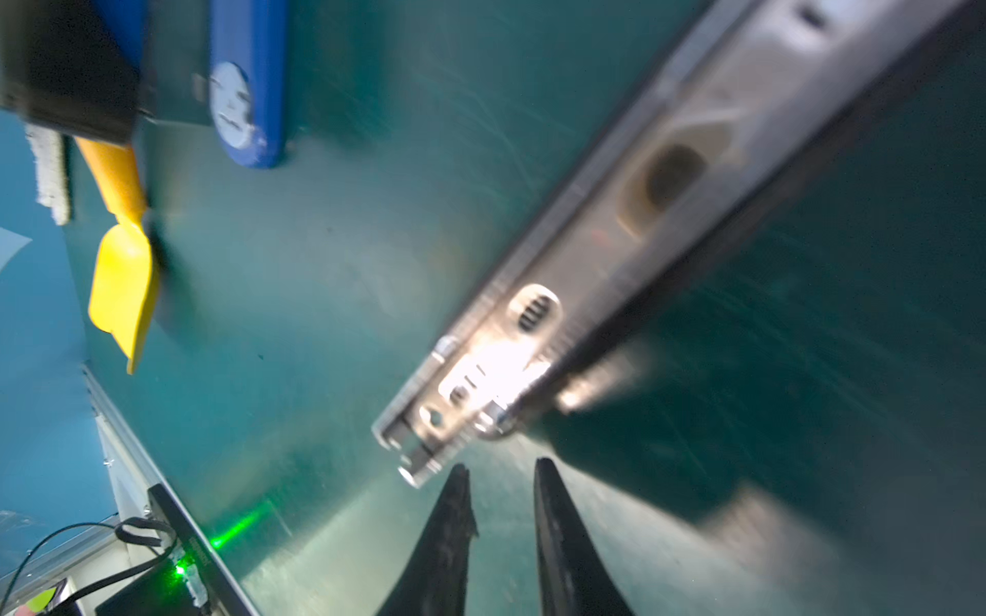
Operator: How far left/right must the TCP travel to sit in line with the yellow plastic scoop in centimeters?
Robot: left by 24 centimetres
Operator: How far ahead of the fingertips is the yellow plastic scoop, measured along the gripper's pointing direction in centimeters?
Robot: about 14 centimetres
